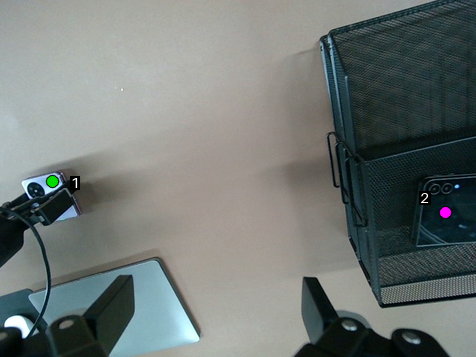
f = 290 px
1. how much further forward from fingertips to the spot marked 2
15.6 cm
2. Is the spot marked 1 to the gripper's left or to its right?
left
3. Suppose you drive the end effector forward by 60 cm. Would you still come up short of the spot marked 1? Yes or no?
no
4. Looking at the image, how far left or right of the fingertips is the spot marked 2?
right: 24.4 cm
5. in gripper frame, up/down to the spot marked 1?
up: 2.0 cm
